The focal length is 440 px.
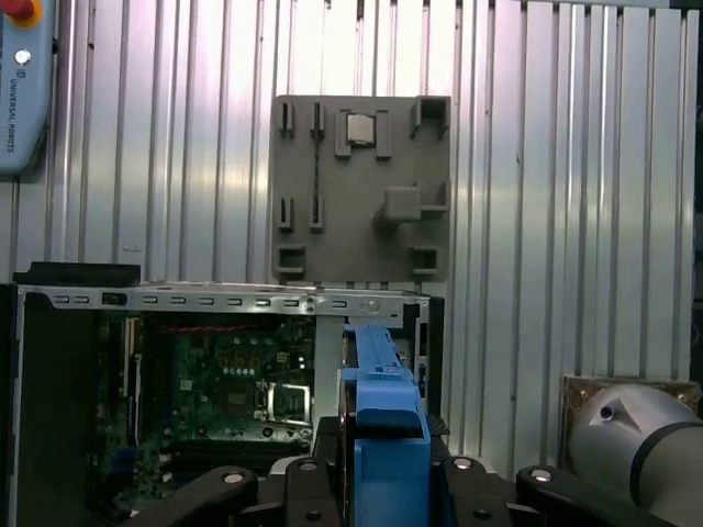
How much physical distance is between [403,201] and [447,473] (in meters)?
0.283

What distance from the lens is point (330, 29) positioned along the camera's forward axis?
0.523m

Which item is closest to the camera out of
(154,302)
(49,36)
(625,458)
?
(154,302)

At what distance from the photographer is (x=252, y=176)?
0.520 meters

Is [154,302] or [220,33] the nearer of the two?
[154,302]

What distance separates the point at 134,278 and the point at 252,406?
0.673ft

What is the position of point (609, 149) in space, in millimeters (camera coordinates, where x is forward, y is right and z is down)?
(527, 317, -147)

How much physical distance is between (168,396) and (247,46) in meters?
0.421

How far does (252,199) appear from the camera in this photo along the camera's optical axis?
1.707ft

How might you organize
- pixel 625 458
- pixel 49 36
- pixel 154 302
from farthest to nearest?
pixel 49 36 > pixel 625 458 > pixel 154 302

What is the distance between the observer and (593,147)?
527mm

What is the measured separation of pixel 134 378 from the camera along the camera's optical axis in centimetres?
42.3

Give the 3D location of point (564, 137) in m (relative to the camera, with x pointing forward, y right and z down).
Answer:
(0.527, 0.261, -0.161)

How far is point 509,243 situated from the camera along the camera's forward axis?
52.2 centimetres

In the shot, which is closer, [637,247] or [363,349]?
[363,349]

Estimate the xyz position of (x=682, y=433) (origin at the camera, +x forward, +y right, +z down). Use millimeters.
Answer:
(417, 323, 158)

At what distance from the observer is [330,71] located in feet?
1.711

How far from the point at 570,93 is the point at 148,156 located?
517 millimetres

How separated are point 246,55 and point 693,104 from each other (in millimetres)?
550

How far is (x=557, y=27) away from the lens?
20.94 inches

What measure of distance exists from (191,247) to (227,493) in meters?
0.445

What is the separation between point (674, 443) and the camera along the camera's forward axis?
41.0 centimetres

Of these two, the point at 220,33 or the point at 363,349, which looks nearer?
the point at 363,349
